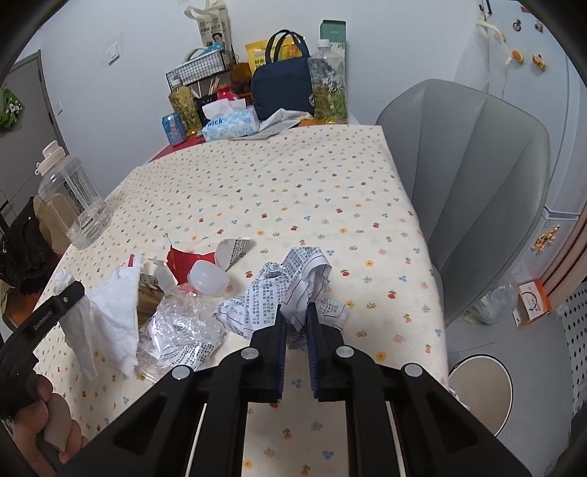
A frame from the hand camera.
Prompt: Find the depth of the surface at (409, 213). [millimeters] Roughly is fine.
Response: 245 millimeters

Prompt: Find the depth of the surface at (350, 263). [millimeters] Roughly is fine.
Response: 205 millimeters

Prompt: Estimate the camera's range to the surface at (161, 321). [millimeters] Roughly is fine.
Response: 159 millimeters

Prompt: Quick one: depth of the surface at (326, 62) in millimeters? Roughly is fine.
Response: 377 millimeters

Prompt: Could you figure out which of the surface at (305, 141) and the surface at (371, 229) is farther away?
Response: The surface at (305, 141)

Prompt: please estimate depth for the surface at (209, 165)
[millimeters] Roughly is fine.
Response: 417 millimeters

